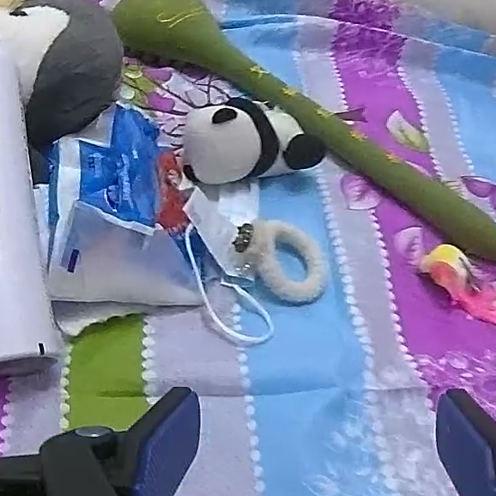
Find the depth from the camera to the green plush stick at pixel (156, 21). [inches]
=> approximately 22.4 inches
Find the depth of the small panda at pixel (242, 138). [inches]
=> approximately 18.1 inches
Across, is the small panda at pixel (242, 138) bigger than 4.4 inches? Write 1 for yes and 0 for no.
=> 0
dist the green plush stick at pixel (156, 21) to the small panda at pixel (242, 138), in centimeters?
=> approximately 20.2 centimeters
